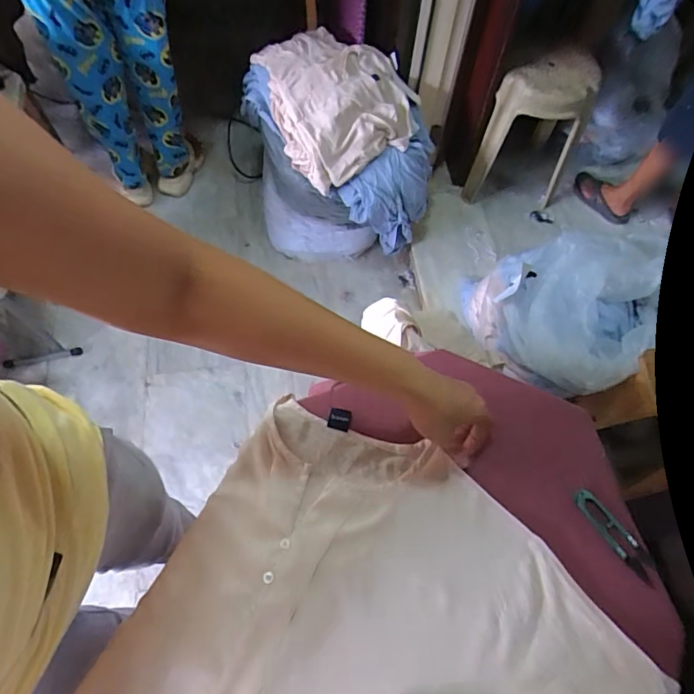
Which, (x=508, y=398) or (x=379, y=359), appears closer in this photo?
(x=379, y=359)

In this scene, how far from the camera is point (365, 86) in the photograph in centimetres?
132.0

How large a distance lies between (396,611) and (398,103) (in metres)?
1.35

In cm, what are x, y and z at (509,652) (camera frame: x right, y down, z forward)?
(14.5, 27.3, 41.9)

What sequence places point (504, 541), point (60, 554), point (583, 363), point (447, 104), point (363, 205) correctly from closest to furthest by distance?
point (60, 554)
point (504, 541)
point (583, 363)
point (363, 205)
point (447, 104)

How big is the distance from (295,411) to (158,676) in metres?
0.28

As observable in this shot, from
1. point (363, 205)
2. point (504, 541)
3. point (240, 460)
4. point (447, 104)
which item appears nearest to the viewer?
point (504, 541)

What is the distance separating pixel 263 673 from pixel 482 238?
1498mm

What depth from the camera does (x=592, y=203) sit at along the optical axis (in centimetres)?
174.8

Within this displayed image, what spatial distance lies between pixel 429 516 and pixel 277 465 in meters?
0.17

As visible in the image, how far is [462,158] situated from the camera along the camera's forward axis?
1676 mm

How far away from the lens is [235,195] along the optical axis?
1.82 metres

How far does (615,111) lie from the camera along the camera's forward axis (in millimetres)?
1655

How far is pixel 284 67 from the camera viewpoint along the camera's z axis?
141.7cm

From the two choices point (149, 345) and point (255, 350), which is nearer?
point (255, 350)

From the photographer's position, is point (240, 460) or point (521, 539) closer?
point (521, 539)

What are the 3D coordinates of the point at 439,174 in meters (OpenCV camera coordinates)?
(0.347, -0.649, 1.760)

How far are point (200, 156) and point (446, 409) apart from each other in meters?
1.67

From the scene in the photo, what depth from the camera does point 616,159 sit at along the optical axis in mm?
1817

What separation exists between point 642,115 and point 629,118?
3.9 centimetres

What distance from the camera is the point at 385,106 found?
4.427 feet

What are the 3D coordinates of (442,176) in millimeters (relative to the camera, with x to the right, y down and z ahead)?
(359, -640, 1756)

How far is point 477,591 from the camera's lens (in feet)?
1.45
